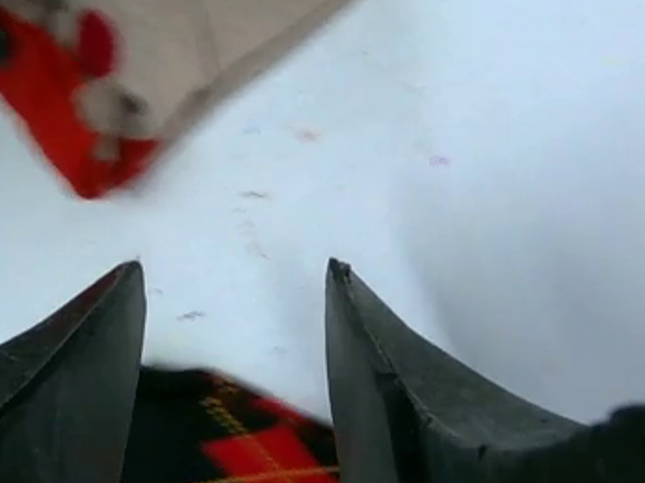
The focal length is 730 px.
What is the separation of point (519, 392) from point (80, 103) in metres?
0.165

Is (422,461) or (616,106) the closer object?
(422,461)

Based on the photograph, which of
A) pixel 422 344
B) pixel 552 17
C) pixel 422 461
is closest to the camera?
pixel 422 461

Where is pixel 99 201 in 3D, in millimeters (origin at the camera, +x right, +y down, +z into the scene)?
(-80, -14, 256)

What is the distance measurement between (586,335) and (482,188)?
0.054 m

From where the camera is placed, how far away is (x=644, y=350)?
0.225m

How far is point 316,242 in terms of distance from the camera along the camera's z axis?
24.1 cm

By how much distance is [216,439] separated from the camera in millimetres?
261

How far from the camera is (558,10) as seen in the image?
0.203 metres

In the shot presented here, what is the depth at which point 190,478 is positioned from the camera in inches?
10.54

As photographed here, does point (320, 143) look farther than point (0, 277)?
No

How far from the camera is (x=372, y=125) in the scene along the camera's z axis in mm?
225

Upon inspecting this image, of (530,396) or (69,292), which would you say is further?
(69,292)

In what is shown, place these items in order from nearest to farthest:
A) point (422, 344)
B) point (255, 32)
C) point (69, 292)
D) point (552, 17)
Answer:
1. point (422, 344)
2. point (552, 17)
3. point (255, 32)
4. point (69, 292)

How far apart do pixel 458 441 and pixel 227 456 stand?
0.691 feet

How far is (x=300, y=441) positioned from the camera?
254mm

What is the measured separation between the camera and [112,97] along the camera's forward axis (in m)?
0.227

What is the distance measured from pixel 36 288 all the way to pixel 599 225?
0.652 ft

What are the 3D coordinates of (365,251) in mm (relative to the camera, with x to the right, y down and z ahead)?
(13, 3, 237)

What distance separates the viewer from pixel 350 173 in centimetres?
23.1

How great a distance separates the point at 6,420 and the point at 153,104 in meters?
0.179

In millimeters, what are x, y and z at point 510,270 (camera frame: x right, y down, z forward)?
(56, 8, 228)

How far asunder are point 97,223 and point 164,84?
59 mm
